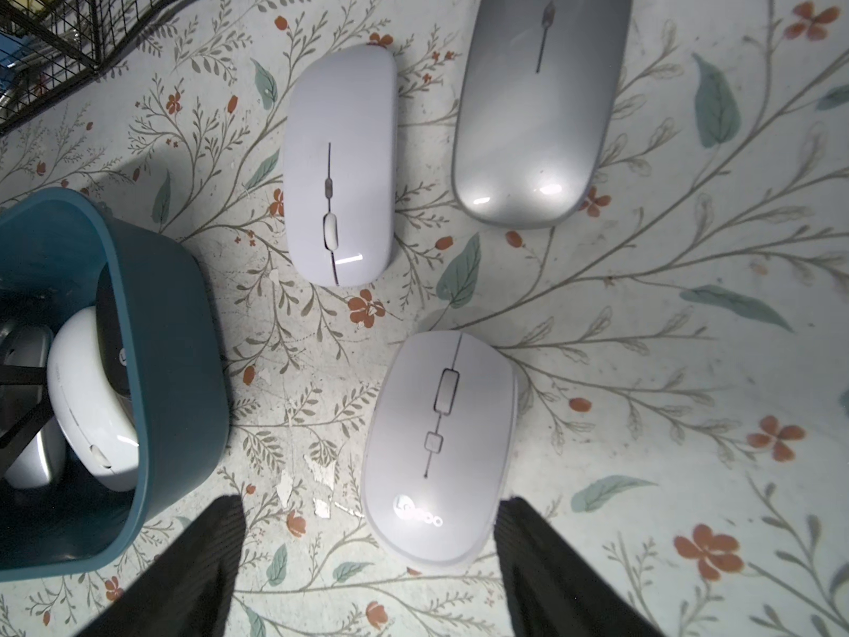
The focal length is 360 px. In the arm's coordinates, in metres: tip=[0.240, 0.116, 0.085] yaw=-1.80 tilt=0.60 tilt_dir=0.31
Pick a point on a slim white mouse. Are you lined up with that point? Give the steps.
Slim white mouse: pixel (443, 425)
Going straight down, the gripper lands at: (419, 452)
Error right in the image ≈ 0.009 m
Error up in the image ≈ 0.010 m
Image right, in the arm's axes = (cos(yaw), sin(yaw)) = (cos(-1.80), sin(-1.80)) = (-0.227, -0.974)
Image up, in the arm's axes = (-sin(yaw), cos(yaw)) = (0.974, -0.227)
Move = error right · image right + error up · image up = 0.009 · (-0.227, -0.974) + 0.010 · (0.974, -0.227) = (0.008, -0.011) m
New position = tip + move = (0.240, 0.116) + (0.008, -0.011) = (0.248, 0.105) m
Length of the move = √(0.008² + (-0.011)²) = 0.014 m
Lined up (within 0.02 m)? 0.014 < 0.02, so yes
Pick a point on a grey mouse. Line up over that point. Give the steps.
Grey mouse: pixel (545, 47)
Going straight down, the gripper lands at: (419, 452)
Error right in the image ≈ 0.049 m
Error up in the image ≈ 0.148 m
Image right, in the arm's axes = (cos(yaw), sin(yaw)) = (cos(-1.80), sin(-1.80)) = (-0.227, -0.974)
Image up, in the arm's axes = (-sin(yaw), cos(yaw)) = (0.974, -0.227)
Move = error right · image right + error up · image up = 0.049 · (-0.227, -0.974) + 0.148 · (0.974, -0.227) = (0.133, -0.081) m
New position = tip + move = (0.240, 0.116) + (0.133, -0.081) = (0.373, 0.035) m
Length of the move = √(0.133² + (-0.081)²) = 0.156 m
Lined up before moving (within 0.02 m)? 0.156 ≥ 0.02, so no
